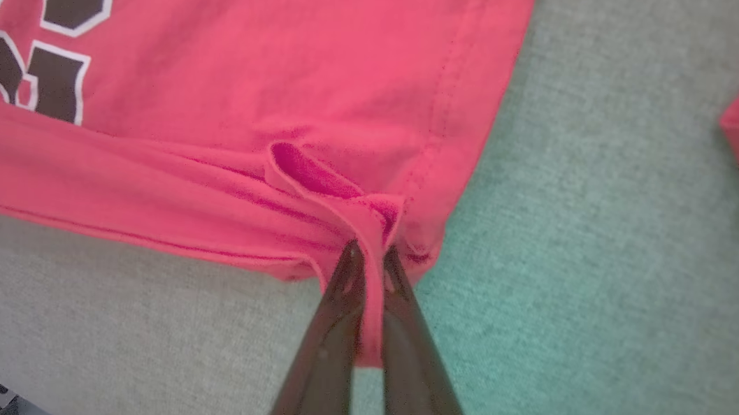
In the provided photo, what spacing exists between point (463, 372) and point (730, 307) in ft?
0.281

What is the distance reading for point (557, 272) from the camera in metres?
0.110

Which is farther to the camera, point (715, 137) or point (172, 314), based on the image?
point (172, 314)

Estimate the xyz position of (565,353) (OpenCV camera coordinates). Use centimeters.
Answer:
(6.5, 4.9, 11.2)

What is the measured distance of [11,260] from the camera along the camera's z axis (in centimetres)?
15.2

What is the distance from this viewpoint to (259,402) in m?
0.135

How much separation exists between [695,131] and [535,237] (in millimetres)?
56

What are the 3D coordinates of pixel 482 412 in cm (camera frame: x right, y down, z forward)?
(4.0, 7.3, 11.9)

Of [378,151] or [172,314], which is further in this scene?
[172,314]

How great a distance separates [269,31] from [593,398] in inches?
6.46

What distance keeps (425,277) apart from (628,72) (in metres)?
0.087

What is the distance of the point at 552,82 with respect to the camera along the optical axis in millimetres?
106

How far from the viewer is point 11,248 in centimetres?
15.0

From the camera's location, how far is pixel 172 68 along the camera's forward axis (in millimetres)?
121

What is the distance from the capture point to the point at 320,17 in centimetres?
11.3

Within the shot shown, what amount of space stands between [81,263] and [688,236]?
22.5 centimetres

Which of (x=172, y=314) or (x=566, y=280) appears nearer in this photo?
(x=566, y=280)

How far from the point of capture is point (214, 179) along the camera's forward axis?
117mm

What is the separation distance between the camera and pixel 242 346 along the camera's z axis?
13.2 cm

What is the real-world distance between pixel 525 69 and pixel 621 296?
0.078 metres

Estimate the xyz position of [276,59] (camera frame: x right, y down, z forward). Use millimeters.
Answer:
(-31, -50, 116)
